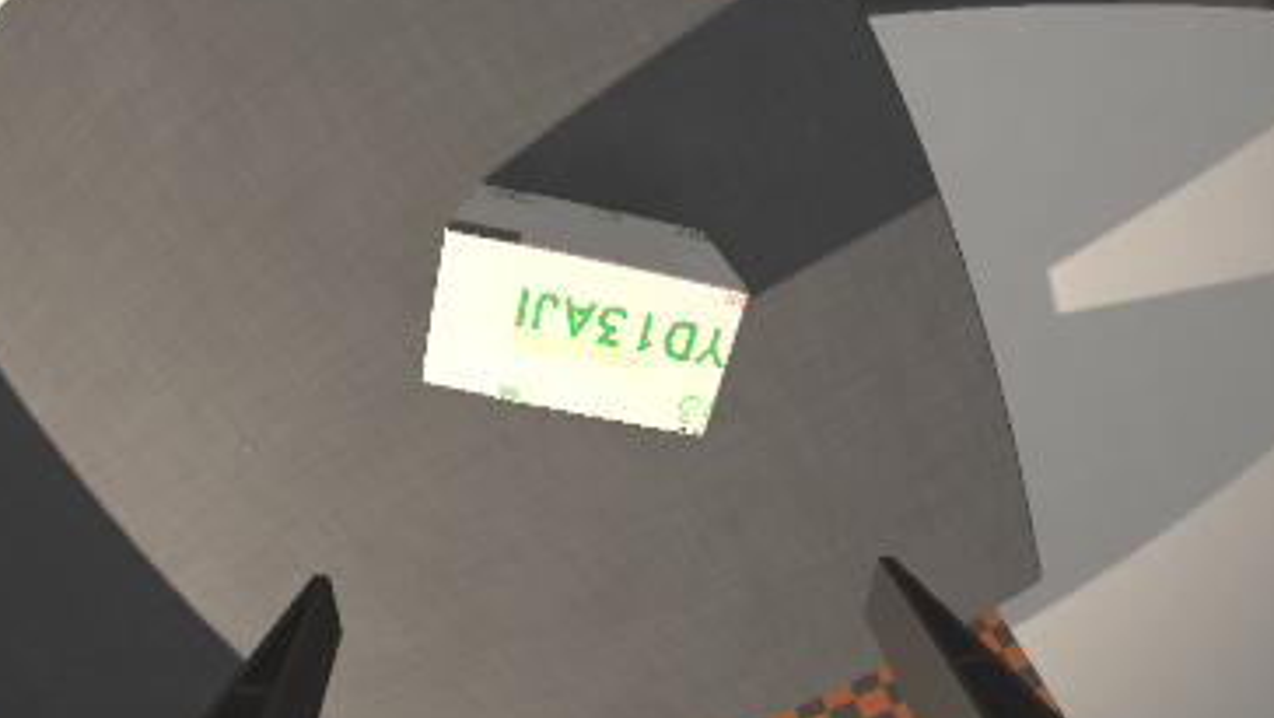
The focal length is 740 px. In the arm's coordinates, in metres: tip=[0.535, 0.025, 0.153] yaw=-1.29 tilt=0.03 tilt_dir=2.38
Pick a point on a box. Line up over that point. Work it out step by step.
Box: pixel (582, 309)
Spot straight below the gripper: (590, 361)
Offset right in the picture ≈ -0.002 m
Offset up in the picture ≈ 0.017 m
Picture right, in the arm's axes = (cos(yaw), sin(yaw)) = (cos(-1.29), sin(-1.29)) = (0.277, -0.961)
Picture up, in the arm's axes = (-sin(yaw), cos(yaw)) = (0.961, 0.277)
Move = offset right × picture right + offset up × picture up = -0.002 × (0.277, -0.961) + 0.017 × (0.961, 0.277) = (0.016, 0.007) m
New position = tip + move = (0.535, 0.025) + (0.016, 0.007) = (0.551, 0.032) m
Length of the move = √(0.016² + 0.007²) = 0.017 m
Lined up before moving (within 0.02 m)? 0.017 < 0.02, so yes
